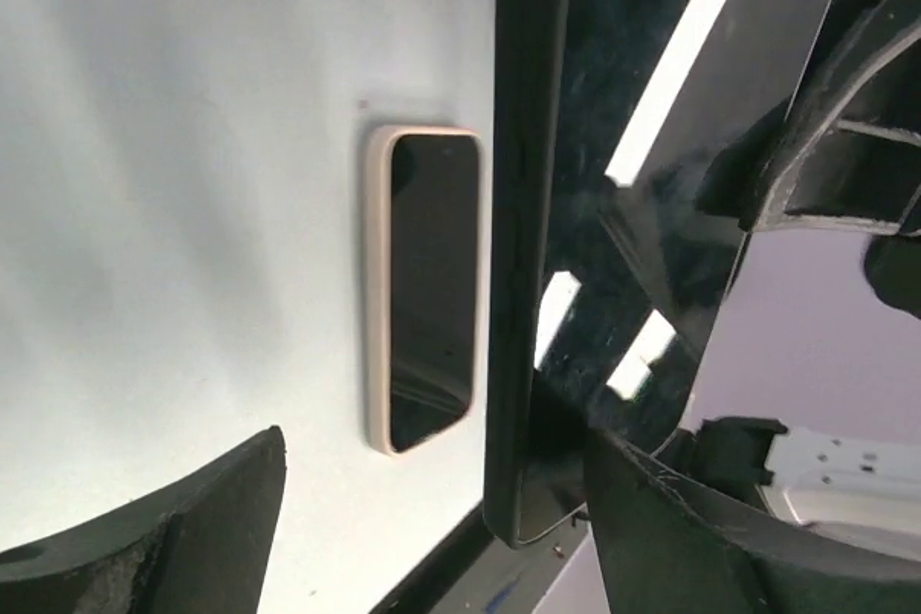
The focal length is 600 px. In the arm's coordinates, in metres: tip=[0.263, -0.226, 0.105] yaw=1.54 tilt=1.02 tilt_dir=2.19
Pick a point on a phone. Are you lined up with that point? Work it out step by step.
Phone: at (423, 168)
Going straight down, the gripper lands at: (430, 442)
Gap right in the image ≈ 0.105 m
Gap up in the image ≈ 0.063 m
Image right, in the arm's axes = (cos(yaw), sin(yaw)) = (cos(1.54), sin(1.54)) = (0.031, 1.000)
Image up, in the arm's axes = (-sin(yaw), cos(yaw)) = (-1.000, 0.031)
Move = gap right * image right + gap up * image up = 0.105 * (0.031, 1.000) + 0.063 * (-1.000, 0.031) = (-0.060, 0.107) m
Target = tip + move = (0.263, -0.226) + (-0.060, 0.107) = (0.203, -0.119) m
Length of the move = sqrt((-0.060)^2 + 0.107^2) = 0.123 m
Lined up (within 0.02 m)? 0.123 >= 0.02, so no
